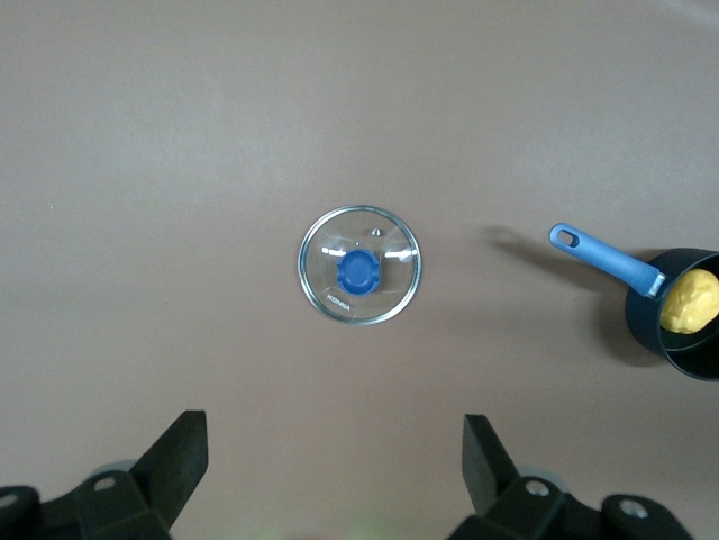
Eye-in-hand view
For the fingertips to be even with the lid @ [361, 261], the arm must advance 408mm.
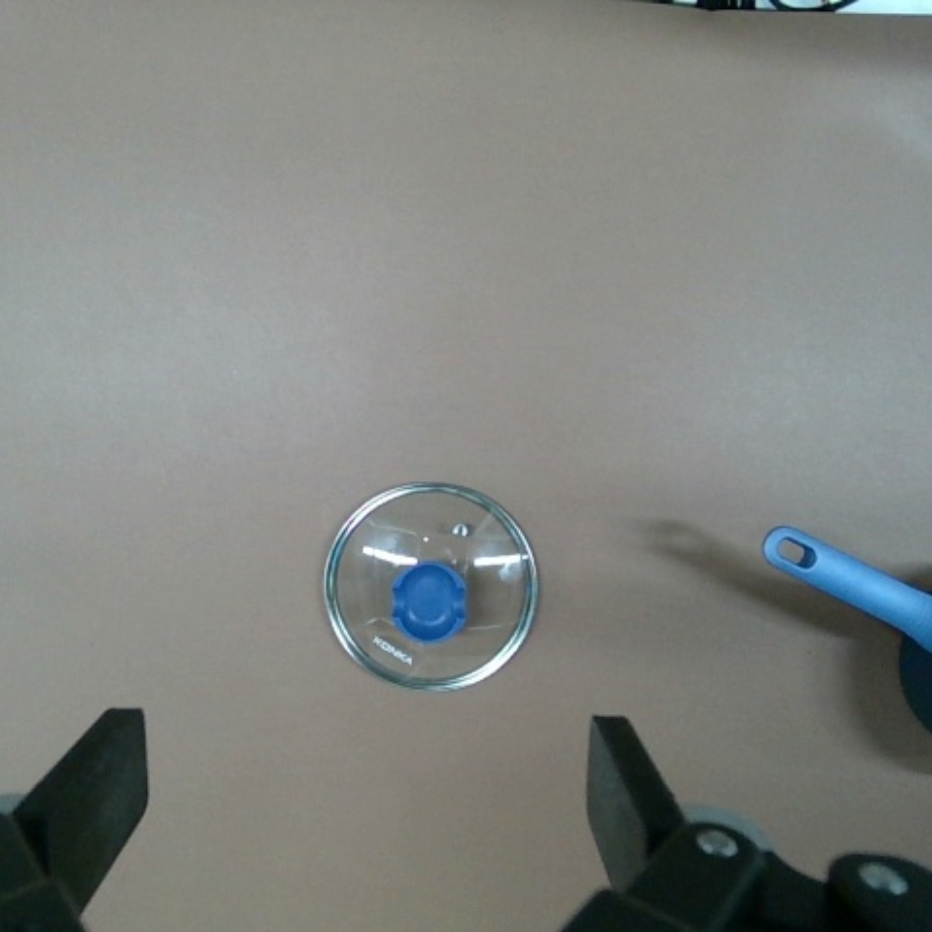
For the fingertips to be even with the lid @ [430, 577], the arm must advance 397mm.
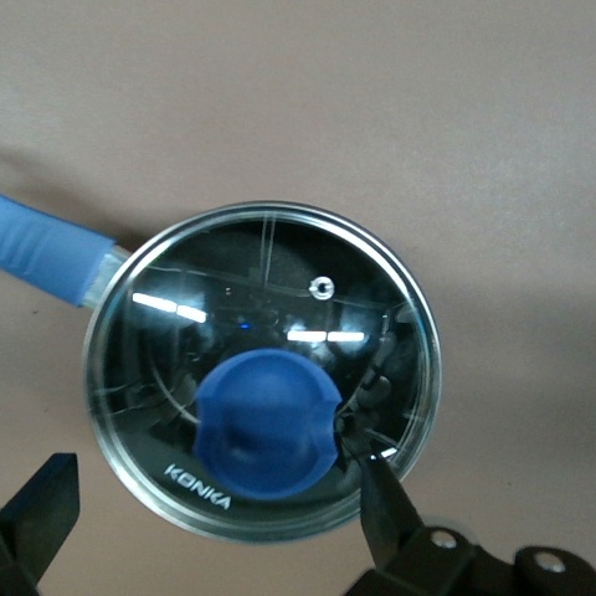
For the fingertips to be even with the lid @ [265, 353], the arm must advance 23mm.
